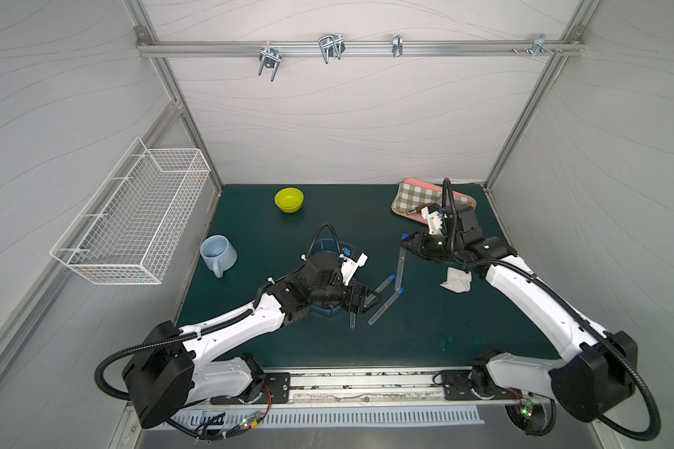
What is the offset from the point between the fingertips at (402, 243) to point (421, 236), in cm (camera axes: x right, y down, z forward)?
2.4, -3.0, -10.5
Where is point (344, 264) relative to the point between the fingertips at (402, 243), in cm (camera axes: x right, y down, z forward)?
-16.5, 3.9, -10.2
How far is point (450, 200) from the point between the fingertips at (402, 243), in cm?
23.3
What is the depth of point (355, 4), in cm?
76.0
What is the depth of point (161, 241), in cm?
61.2
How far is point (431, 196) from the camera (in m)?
1.193
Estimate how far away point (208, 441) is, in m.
0.682
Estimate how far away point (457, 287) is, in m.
0.931
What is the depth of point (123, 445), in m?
0.679
